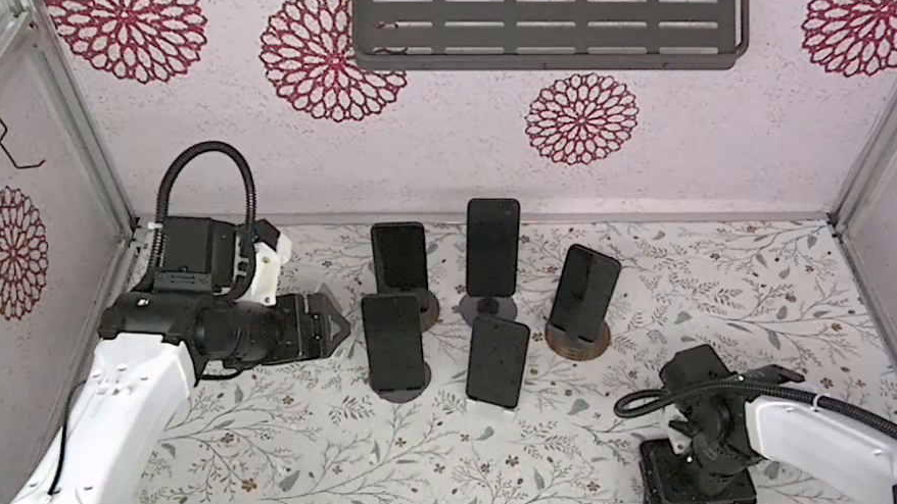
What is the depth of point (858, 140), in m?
1.176
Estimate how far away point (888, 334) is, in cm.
115.9
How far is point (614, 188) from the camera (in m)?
1.260
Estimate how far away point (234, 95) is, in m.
1.102
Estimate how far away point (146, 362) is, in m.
0.549
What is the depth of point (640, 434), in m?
0.991
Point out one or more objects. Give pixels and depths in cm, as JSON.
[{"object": "grey round stand", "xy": [499, 306], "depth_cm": 112.1}, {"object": "black phone", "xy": [493, 233], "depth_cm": 102.1}]
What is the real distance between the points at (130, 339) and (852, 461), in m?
0.540
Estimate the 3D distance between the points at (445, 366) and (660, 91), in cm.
51.1
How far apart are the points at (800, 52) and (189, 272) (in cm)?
87.9
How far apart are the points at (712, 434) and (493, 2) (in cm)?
60.8
